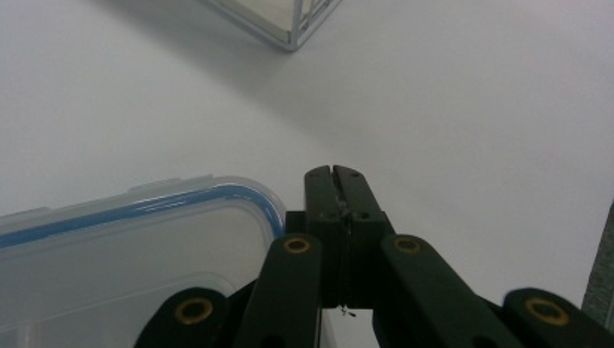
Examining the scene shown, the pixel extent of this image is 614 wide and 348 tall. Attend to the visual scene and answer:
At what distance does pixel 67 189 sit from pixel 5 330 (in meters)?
0.065

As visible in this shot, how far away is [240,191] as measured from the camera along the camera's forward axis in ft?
0.555

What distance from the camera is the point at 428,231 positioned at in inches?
7.16

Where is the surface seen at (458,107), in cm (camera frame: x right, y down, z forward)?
(9.7, -4.3, 20.8)

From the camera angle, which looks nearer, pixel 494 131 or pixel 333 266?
pixel 333 266

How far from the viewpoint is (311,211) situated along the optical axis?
0.084 m

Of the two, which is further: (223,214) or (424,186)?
(424,186)

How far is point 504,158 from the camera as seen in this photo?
201mm

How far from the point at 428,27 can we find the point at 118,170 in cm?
21.7

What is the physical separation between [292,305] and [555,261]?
19.7cm

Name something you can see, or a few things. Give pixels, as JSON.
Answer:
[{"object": "clear plastic container", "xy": [124, 250]}]

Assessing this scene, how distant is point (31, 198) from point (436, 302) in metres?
0.192

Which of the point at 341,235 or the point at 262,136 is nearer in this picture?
the point at 341,235

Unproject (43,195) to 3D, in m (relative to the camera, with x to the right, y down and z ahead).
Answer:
(-0.133, 0.011, 0.161)

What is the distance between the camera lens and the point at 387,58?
21.3cm

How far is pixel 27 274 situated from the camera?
0.449 feet

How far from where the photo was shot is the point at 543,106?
0.710 feet

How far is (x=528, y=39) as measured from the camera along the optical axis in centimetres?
23.2
